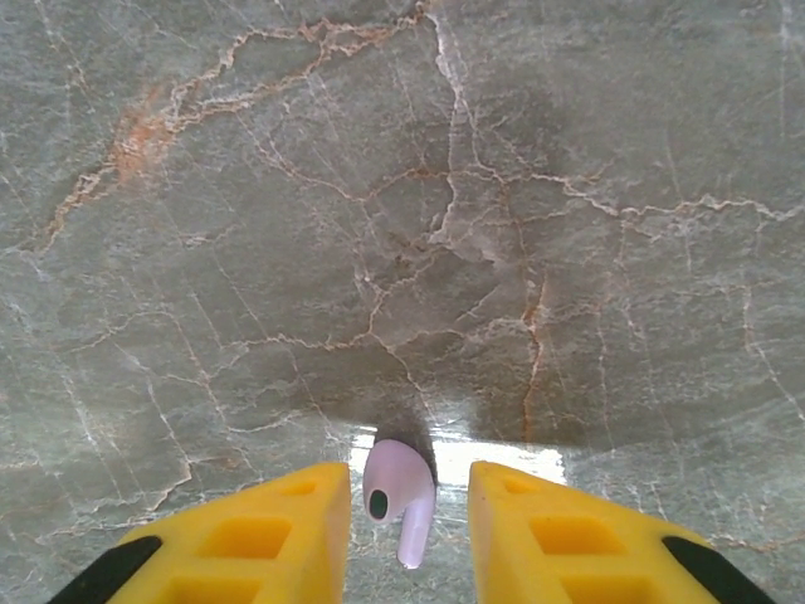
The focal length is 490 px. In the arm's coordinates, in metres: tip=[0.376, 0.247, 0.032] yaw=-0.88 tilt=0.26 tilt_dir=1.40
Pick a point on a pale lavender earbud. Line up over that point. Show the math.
Pale lavender earbud: pixel (398, 478)
Spot straight below the gripper: (412, 473)
Gap right in the picture ~ -0.003 m
Gap up in the picture ~ 0.000 m
Picture right, in the arm's axes = (cos(yaw), sin(yaw)) = (cos(-0.88), sin(-0.88)) = (0.637, -0.771)
Picture up, in the arm's axes = (-sin(yaw), cos(yaw)) = (0.771, 0.637)
Move = gap right * picture right + gap up * picture up = -0.003 * (0.637, -0.771) + 0.000 * (0.771, 0.637) = (-0.002, 0.002) m
Target = tip + move = (0.376, 0.247) + (-0.002, 0.002) = (0.374, 0.249) m
Length of the move = sqrt((-0.002)**2 + 0.002**2) = 0.003 m
Lined up already (within 0.02 m)? 0.003 < 0.02, so yes
